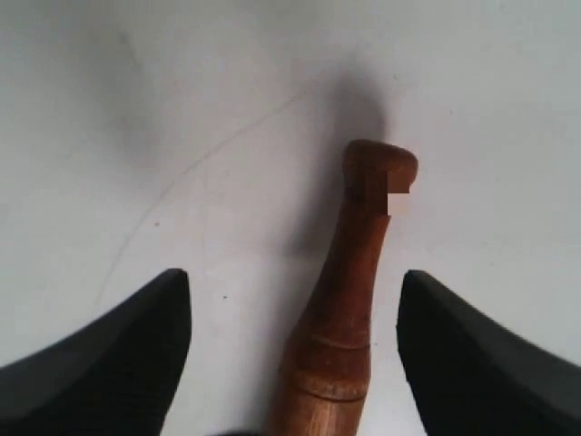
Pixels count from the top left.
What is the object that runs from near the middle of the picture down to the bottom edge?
It is a long reddish-brown object with a narrow neck and a flared tip, like the neck of a bottle.

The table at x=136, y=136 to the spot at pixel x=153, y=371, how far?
8.8 centimetres.

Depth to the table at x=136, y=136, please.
15.6 centimetres.

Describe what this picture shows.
A reddish-brown, bottle-like object lies on a pale grey surface, with two dark gripper fingers reaching in from the lower left and lower right.

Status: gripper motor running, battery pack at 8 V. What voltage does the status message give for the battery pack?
The battery pack is at 8 V.

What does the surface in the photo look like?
It is a plain, pale grey surface with small dark specks and a faint curved line.

